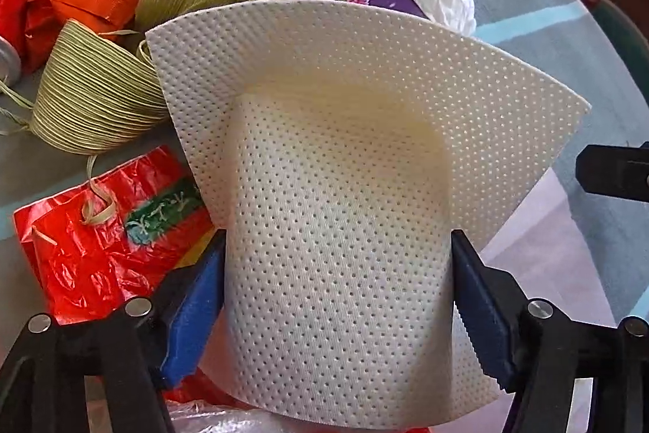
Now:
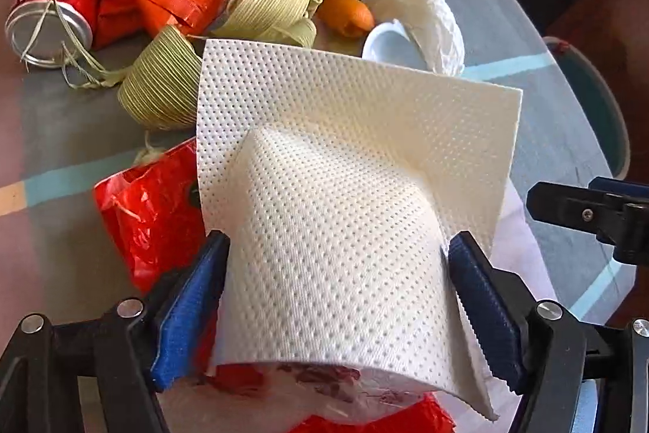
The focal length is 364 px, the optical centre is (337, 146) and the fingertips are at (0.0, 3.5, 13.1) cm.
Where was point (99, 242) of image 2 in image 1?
[32, 286]
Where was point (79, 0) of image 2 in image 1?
out of view
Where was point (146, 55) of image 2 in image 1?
[50, 65]
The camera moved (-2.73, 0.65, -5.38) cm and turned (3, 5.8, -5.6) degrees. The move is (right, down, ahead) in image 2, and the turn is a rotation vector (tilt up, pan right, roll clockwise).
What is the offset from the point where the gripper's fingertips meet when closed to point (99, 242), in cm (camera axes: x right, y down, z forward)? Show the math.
Match in image 1: (32, 286)
Lens distortion: too large to triangulate
Estimated depth ≈ 14.4 cm
Right of the camera ≈ -11.5 cm
Down from the camera ≈ 4.7 cm
From the fingertips = (right, down, depth) - fingertips = (-11.5, 4.7, 14.4) - (0.0, 3.5, 13.1) = (-11.5, 1.2, 1.3) cm
Between the fingers? no
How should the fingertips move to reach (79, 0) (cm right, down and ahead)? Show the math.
Match in image 1: out of view, so can't triangulate
Estimated depth ≈ 14.4 cm
Right of the camera ≈ -13.6 cm
Down from the camera ≈ -7.7 cm
From the fingertips = (right, down, depth) - fingertips = (-13.6, -7.7, 14.4) - (0.0, 3.5, 13.1) = (-13.6, -11.2, 1.3) cm
Between the fingers? no
